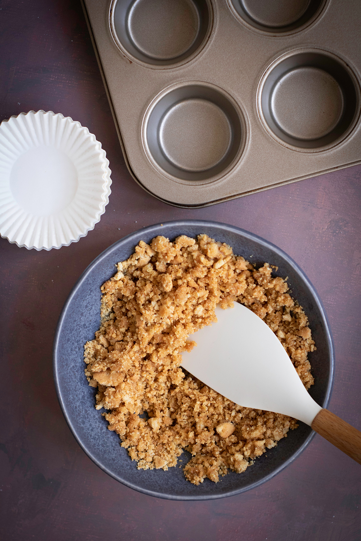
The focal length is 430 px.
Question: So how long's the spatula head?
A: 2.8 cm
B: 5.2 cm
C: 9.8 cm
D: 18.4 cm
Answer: C

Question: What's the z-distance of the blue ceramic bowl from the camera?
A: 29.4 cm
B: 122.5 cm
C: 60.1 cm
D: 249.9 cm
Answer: A

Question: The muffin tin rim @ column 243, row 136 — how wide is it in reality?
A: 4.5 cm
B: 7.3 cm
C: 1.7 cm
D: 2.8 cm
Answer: B

